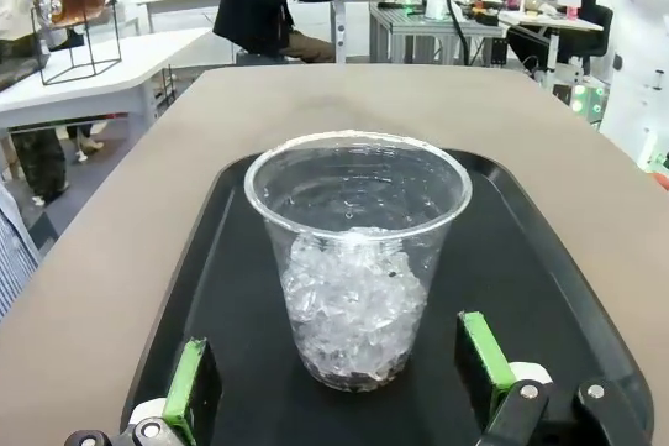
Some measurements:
| range to the tray at (289,430) (inches) | 7.7 |
| the cup at (357,205) end-to-end length (inches) | 4.4 |
| real distance the cup at (357,205) to the tray at (289,430) (inches) | 4.6 |
| depth to the cup at (357,205) (inches) | 8.9 |
